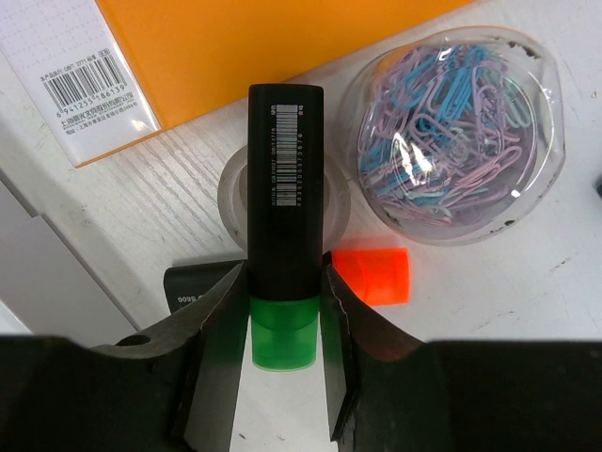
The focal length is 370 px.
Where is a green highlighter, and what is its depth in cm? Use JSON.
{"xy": [285, 207], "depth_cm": 12.5}
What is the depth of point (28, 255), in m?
0.14
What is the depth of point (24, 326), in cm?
12.5
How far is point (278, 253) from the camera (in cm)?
12.9
